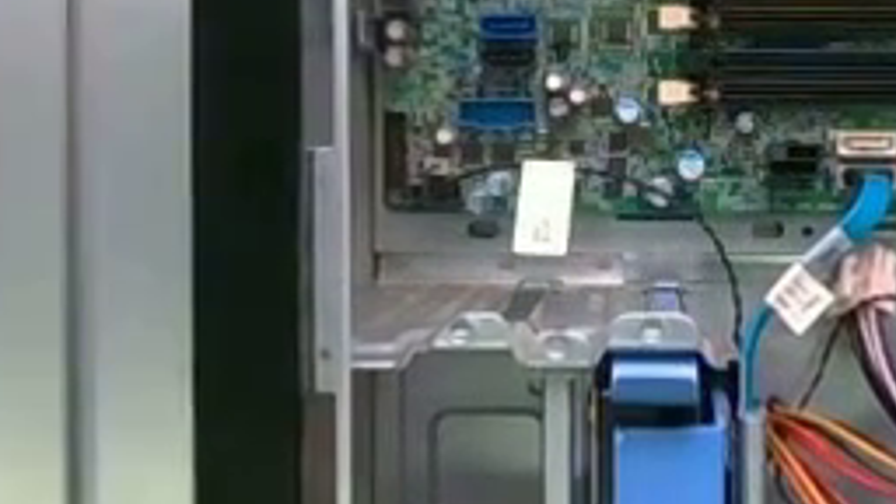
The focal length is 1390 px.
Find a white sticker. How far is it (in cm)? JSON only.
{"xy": [544, 176], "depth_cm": 34.4}
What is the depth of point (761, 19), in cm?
39.2
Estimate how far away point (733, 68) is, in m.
0.393
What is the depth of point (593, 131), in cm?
39.7
